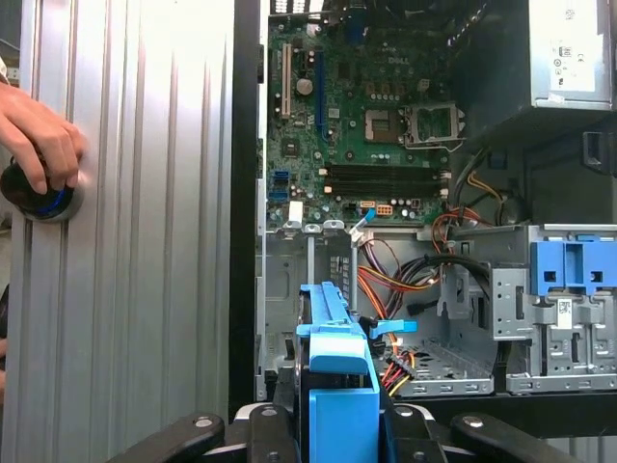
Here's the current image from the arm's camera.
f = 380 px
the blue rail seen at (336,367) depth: 11 centimeters
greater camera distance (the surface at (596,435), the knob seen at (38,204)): the knob seen at (38,204)
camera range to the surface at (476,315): 42 centimeters
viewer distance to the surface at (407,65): 47 centimeters
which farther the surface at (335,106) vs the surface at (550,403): the surface at (335,106)
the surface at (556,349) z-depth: 32 centimeters
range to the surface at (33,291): 43 centimeters
